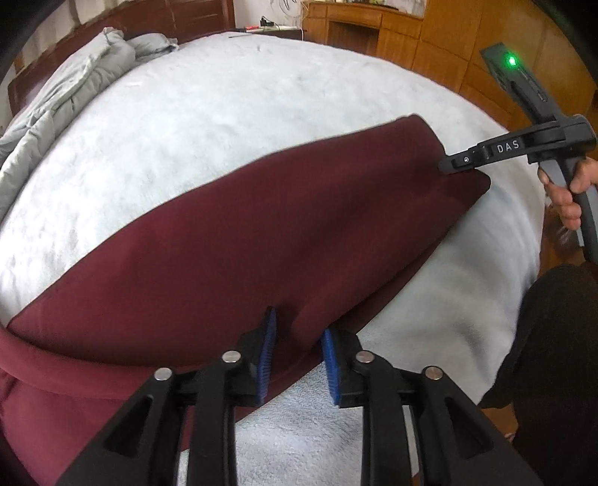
Q: In this photo, does the point at <376, 147> lie less than 8 centimeters from the point the shot was taken from? Write 1 for yes and 0 for no.
A: 0
Q: How much further from the lens than the point at <298, 163> is the point at <236, 100>?
A: ~12.3 centimeters
Q: Next: the point at <348, 443> or the point at <132, 91>, which is closer to the camera?
A: the point at <348, 443>
